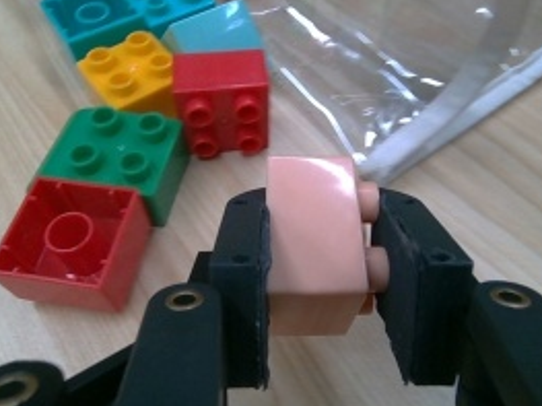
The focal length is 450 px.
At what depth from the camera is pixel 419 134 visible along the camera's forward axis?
6.08 inches

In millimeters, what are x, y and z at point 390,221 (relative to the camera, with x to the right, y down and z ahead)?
(24, 4, 88)

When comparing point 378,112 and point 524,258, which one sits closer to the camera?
point 524,258

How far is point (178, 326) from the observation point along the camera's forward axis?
0.209ft

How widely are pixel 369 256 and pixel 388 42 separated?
14.8cm

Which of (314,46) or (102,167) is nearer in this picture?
(102,167)

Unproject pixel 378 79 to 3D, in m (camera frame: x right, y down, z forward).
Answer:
(0.047, -0.054, 0.193)

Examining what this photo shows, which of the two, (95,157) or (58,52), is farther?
(58,52)

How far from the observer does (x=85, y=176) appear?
14.0 cm

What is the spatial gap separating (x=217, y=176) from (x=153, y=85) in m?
0.04

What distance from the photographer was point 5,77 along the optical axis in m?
0.19

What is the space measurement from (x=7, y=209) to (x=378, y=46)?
6.55 inches

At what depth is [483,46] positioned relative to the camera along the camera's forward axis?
137 millimetres

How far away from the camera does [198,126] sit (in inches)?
5.93

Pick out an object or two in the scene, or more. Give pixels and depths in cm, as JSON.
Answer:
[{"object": "pink brick", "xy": [314, 246], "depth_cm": 8.9}]

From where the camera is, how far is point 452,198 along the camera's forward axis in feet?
0.52

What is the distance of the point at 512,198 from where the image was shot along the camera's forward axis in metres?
0.16

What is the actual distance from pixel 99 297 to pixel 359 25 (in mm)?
168
